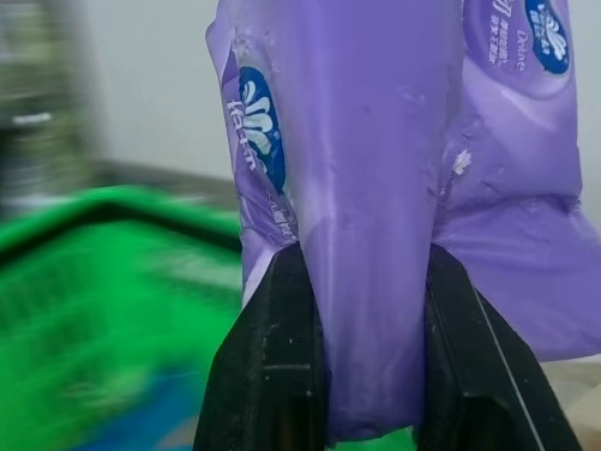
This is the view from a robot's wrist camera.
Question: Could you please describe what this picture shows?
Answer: A black two-fingered gripper holds a shiny purple plastic package with blue and white logos, with a blurry green basket and a pale wall behind it.

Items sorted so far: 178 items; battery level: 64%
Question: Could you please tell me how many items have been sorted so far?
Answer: 178 items

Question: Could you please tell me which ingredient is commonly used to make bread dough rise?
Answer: Yeast

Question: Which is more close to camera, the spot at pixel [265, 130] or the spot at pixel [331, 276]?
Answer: spot at pixel [331, 276]

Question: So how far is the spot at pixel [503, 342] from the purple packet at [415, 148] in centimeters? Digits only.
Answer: 3.1

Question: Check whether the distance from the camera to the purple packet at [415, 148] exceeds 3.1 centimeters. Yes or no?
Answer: Yes

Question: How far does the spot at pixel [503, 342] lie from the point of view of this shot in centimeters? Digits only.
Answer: 6.2

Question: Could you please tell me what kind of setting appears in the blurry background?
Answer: Indoors, with a green plastic basket

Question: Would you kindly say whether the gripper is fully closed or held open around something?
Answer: Held partly open, around an item

